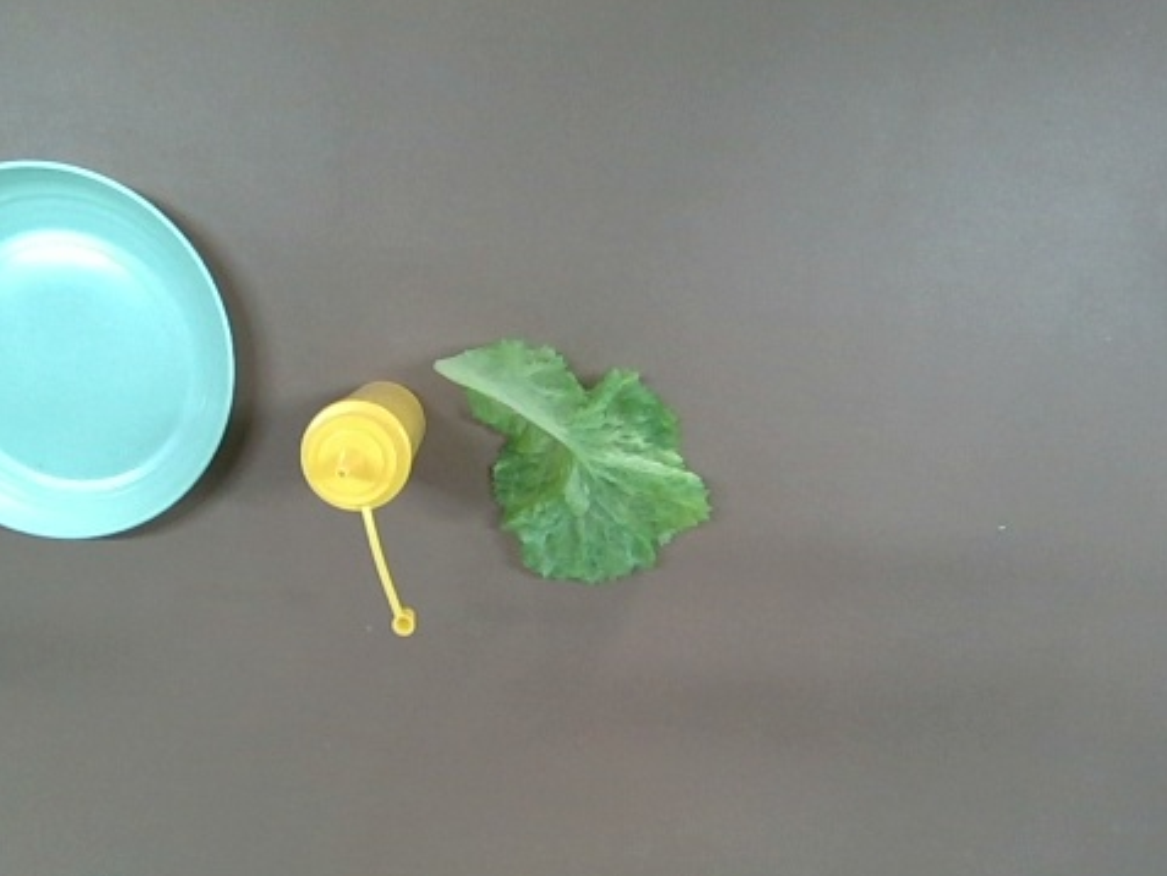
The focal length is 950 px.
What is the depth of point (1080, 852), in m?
0.610
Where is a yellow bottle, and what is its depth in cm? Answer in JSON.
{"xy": [360, 439], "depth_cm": 39.3}
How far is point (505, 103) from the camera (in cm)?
49.6
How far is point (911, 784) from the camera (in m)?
0.598
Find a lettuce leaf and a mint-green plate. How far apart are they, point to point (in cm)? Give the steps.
Lettuce leaf: at (595, 485), depth ≈ 53.2 cm
Mint-green plate: at (45, 321), depth ≈ 52.3 cm
Difference across the image ≈ 31.9 cm
Depth difference = 53.2 - 52.3 = 0.9 cm
Total distance = sqrt(difference across the image^2 + depth difference^2) = sqrt(31.9^2 + 0.9^2) = 31.9 cm
